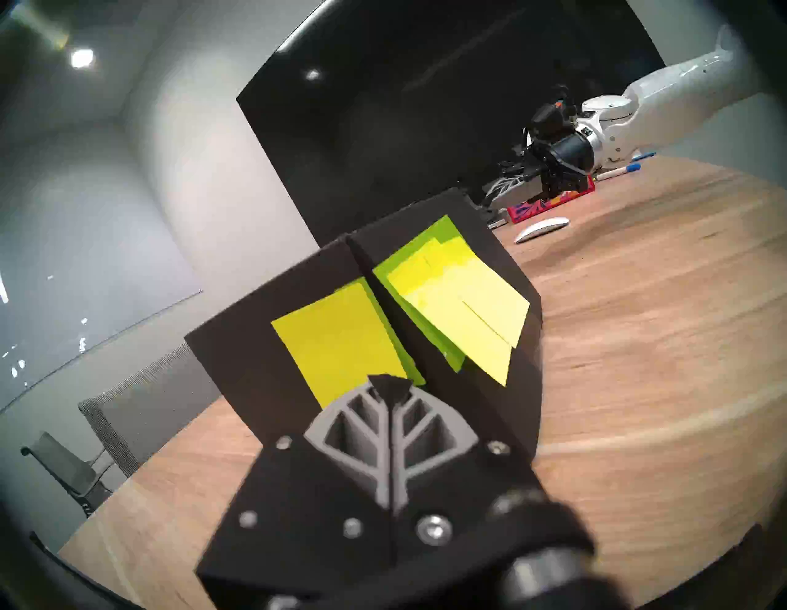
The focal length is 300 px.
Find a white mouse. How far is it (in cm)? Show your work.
Pixel: (542, 230)
Endpoints: (515, 238), (568, 218)
Size in pixels = sqrt((568 - 515)**2 + (238 - 218)**2) = 57 px
Physical size ~ 10.5 cm
Distance = focal length * physical size / size in pixels = 300 * 10.5 / 57 = 55.3 cm
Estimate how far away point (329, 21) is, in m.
1.062
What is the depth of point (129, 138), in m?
2.081
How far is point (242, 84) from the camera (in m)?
1.470
